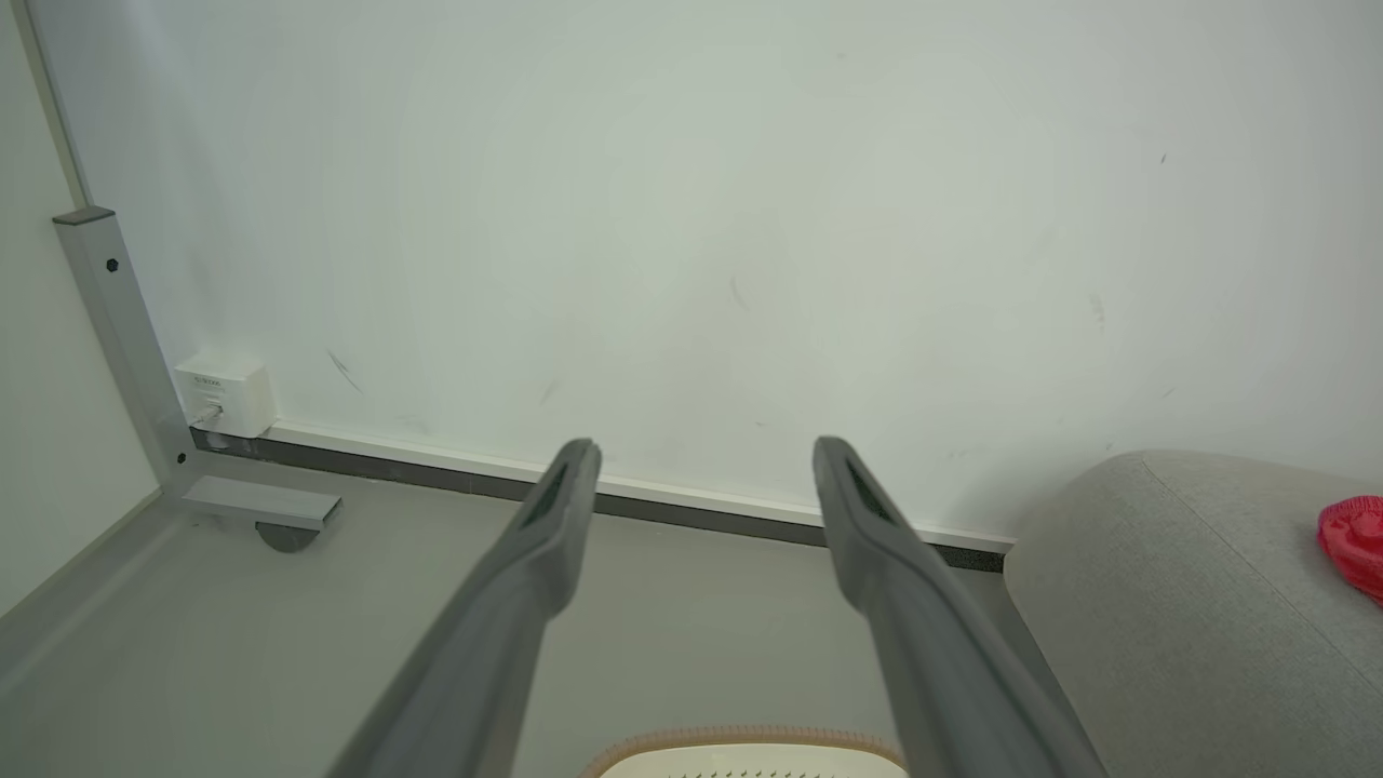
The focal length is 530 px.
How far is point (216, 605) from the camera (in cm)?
56.1
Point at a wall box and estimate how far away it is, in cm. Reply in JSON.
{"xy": [225, 393], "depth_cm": 63.9}
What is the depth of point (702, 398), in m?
0.69
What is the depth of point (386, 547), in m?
0.67
